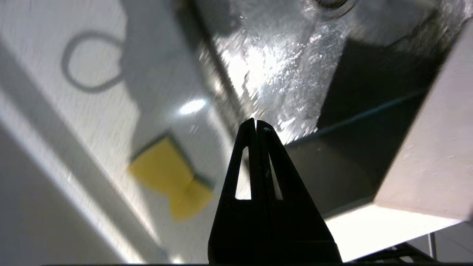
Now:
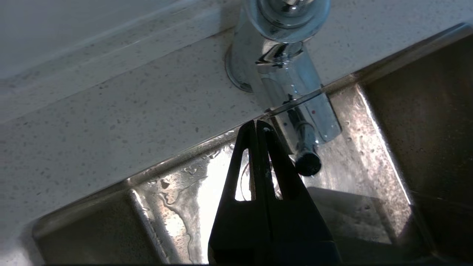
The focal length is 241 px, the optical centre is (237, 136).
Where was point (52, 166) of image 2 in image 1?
out of view
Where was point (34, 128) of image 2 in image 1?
out of view
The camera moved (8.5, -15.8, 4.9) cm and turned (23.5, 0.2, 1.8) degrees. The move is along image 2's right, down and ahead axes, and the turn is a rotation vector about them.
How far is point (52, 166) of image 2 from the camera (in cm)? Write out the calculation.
In image 1: out of view, so can't triangulate
Depth: about 25.0 cm
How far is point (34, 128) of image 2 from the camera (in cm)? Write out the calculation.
In image 1: out of view, so can't triangulate
Depth: about 24.7 cm
